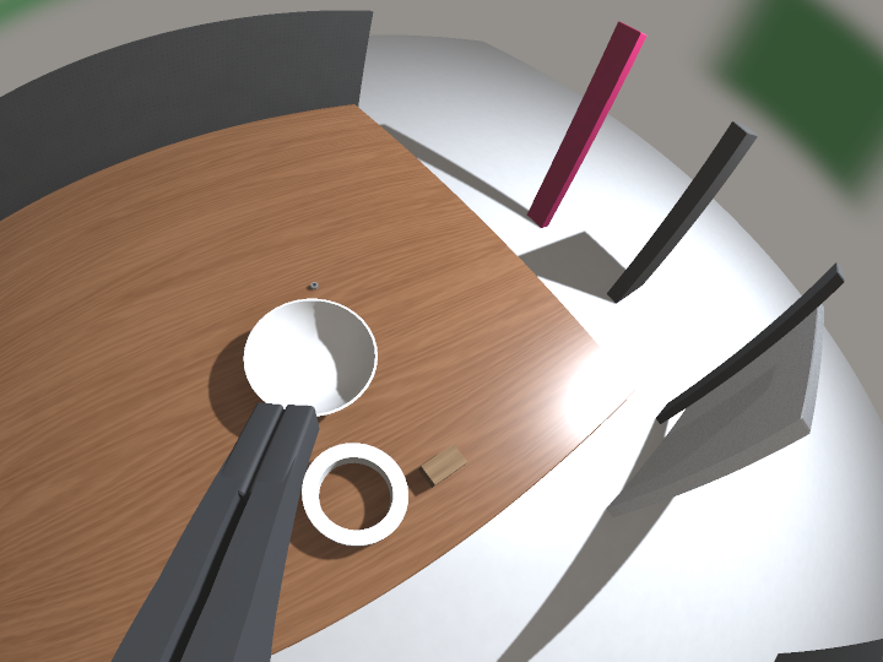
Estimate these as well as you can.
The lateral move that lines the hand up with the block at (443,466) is 0.050 m right.
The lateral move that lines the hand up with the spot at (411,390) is 0.014 m right.
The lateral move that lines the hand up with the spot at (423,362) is 0.029 m right.
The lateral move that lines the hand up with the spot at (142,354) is 0.332 m left.
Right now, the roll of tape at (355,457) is 0.297 m from the gripper tips.
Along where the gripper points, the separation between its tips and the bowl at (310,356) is 0.305 m.
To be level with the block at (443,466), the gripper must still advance 0.203 m.
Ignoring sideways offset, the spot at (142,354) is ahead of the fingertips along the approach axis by 0.258 m.
